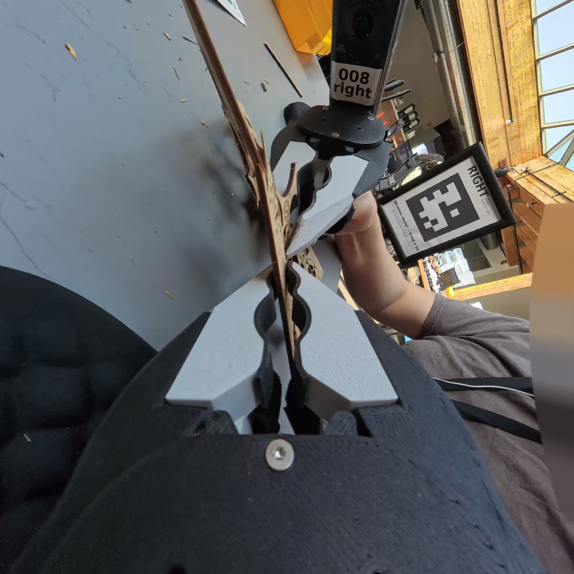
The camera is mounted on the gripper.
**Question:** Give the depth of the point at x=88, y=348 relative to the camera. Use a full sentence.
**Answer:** From where the picture was taken, the point at x=88, y=348 is about 7.6 cm away.

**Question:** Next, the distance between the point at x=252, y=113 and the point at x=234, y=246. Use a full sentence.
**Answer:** The 3D distance between the point at x=252, y=113 and the point at x=234, y=246 comes to 17.2 cm.

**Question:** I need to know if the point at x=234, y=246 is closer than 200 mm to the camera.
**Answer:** Yep

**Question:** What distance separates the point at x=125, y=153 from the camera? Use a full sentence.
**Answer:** The estimated depth of the point at x=125, y=153 from the camera is 12.4 cm.

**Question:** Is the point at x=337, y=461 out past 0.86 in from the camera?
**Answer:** Yep

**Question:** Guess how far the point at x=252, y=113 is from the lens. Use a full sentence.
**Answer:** Along the camera's viewing axis, the point at x=252, y=113 is 25.2 cm out.

